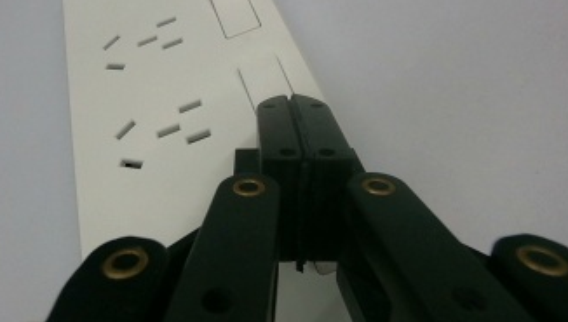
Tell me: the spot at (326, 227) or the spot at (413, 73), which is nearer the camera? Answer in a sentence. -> Of the spot at (326, 227) and the spot at (413, 73), the one in front from the camera's view is the spot at (326, 227).
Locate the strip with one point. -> (155, 75)
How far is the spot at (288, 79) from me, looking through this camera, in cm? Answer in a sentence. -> The distance between the lens and the spot at (288, 79) is 13 cm.
